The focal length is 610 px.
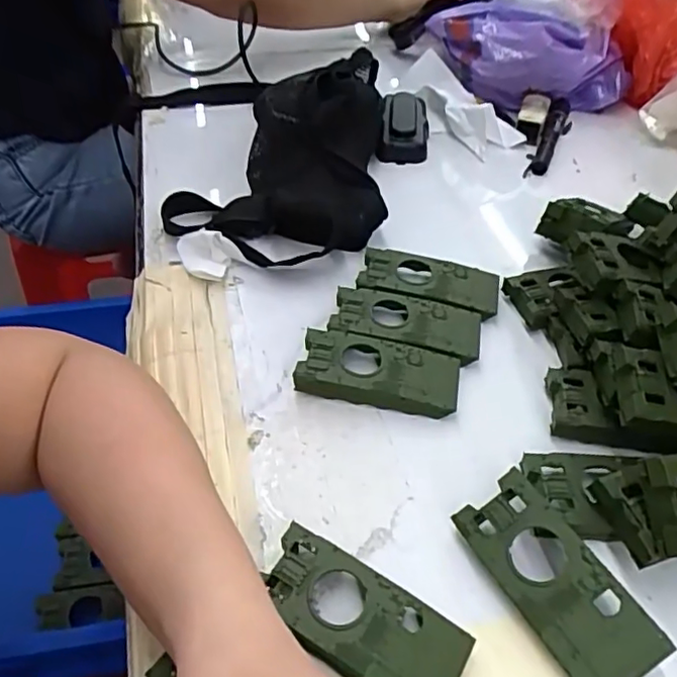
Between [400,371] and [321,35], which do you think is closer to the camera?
[400,371]

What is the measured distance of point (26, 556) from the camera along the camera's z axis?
1.694 feet

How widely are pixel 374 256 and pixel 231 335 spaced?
12.7cm

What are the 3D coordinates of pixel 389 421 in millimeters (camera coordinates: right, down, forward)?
(33, 54, 395)

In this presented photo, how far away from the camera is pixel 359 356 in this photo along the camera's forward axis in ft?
1.398

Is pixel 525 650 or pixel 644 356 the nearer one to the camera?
pixel 525 650

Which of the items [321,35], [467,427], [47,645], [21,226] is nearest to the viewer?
[467,427]

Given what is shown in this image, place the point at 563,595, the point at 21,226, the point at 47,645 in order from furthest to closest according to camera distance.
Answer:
the point at 21,226
the point at 47,645
the point at 563,595

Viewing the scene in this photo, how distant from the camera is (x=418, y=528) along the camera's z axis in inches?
13.52

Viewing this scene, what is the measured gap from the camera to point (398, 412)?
39.4 cm

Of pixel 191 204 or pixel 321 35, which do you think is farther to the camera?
pixel 321 35

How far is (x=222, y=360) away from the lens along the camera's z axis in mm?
419

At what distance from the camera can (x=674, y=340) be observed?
348 millimetres

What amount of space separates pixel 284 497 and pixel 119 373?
0.380 feet

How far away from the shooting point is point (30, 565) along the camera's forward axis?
51.3 centimetres

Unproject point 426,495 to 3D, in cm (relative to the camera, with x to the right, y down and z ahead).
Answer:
(5.2, 9.2, 35.8)

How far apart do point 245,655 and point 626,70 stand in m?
0.742

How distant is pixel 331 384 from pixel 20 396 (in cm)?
17.6

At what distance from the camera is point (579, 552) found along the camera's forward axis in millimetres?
299

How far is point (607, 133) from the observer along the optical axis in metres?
0.663

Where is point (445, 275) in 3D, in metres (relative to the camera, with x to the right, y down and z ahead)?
(0.080, -0.048, 0.461)

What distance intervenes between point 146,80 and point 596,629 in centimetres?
67.2

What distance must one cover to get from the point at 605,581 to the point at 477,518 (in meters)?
0.067
